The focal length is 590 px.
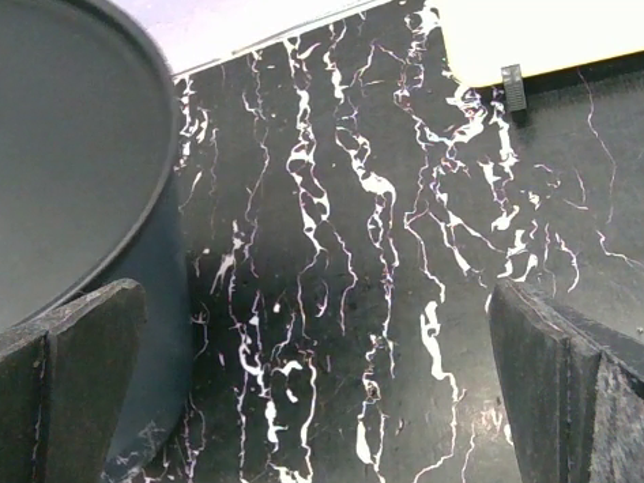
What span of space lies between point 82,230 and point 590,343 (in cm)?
21.1

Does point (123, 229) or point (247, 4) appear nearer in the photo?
point (123, 229)

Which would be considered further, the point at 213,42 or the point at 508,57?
the point at 213,42

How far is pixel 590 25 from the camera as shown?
377mm

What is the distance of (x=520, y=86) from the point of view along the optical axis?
0.388 m

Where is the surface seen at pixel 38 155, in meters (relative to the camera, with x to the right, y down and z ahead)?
(-0.126, -0.039, 0.267)

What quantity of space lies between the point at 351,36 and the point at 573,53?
20.1 centimetres

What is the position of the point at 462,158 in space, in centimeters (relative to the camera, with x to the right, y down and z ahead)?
(10.4, -6.1, 43.0)

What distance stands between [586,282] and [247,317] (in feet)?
0.816

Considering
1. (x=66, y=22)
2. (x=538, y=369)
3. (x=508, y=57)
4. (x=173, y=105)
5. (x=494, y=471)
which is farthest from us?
(x=508, y=57)

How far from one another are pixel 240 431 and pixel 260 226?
16.0 cm

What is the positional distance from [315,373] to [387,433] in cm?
6.8

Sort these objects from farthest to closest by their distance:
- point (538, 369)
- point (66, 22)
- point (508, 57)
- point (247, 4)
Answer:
point (247, 4) → point (508, 57) → point (66, 22) → point (538, 369)

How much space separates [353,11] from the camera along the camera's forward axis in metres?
0.524

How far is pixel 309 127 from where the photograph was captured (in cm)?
50.2

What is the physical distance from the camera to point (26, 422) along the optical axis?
95 mm

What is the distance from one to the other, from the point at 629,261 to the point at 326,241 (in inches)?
8.39

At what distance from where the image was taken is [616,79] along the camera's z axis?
0.397m

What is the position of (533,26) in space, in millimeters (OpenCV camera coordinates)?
(143, -146, 389)

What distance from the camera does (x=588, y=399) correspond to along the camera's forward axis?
9.2 centimetres

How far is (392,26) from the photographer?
1.634ft

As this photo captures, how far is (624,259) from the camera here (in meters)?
0.359
